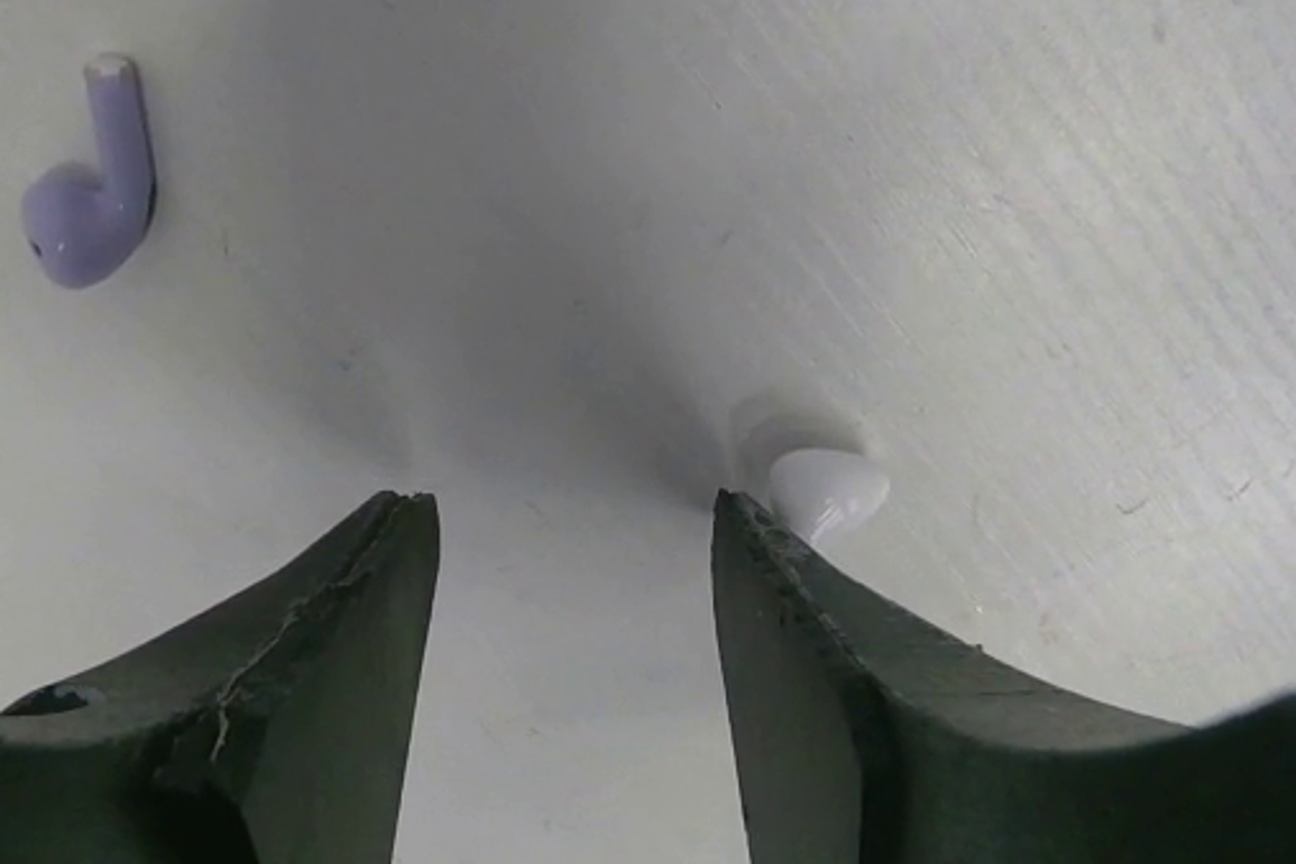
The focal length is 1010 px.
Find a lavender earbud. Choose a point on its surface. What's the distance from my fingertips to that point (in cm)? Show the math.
Where the fingertips would meet: at (566, 510), depth ≈ 14.9 cm
Lavender earbud: at (85, 223), depth ≈ 13.8 cm
Ahead = object depth - fingertip depth = 13.8 - 14.9 = -1.1 cm
Right of the fingertips ≈ -6.6 cm
Down from the fingertips ≈ -4.1 cm
Straight-line distance = sqrt(ahead^2 + right^2 + down^2) = sqrt((-1.1)^2 + (-6.6)^2 + (-4.1)^2) = 7.8 cm
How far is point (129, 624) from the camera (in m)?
0.191
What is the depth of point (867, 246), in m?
0.130
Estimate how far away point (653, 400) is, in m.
0.147
